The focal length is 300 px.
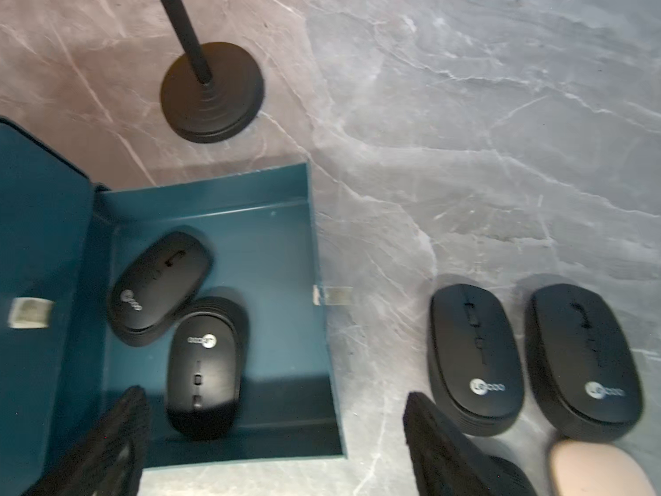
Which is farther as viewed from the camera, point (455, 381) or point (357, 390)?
point (357, 390)

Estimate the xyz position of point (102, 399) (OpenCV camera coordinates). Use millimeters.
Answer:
(-193, 120, 228)

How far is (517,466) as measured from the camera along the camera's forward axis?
9.34 inches

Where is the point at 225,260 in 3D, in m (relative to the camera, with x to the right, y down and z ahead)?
(-0.100, 0.011, 0.267)

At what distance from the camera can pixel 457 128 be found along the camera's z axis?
307 millimetres

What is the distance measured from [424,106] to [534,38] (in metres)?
0.14

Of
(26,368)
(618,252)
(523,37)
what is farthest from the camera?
(523,37)

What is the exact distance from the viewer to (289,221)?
0.28m

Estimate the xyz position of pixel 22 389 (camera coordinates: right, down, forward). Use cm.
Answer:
(-17.2, 7.4, 14.4)

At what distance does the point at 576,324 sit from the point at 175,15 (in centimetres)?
37.7

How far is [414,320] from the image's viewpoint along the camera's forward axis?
26.0 centimetres

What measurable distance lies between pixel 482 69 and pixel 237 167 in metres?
0.27

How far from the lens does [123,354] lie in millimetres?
240

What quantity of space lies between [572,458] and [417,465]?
20.2 cm

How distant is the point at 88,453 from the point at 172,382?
0.578 ft

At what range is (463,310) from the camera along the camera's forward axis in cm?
24.1

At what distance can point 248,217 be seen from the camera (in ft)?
0.91

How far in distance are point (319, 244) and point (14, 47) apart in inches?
18.78

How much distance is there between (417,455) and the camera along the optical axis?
0.09 meters

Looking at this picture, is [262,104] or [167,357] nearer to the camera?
[167,357]

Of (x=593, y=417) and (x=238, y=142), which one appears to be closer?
(x=593, y=417)

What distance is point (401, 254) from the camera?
274 millimetres

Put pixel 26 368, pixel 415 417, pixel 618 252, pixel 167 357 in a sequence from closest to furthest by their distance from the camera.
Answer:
1. pixel 415 417
2. pixel 26 368
3. pixel 167 357
4. pixel 618 252
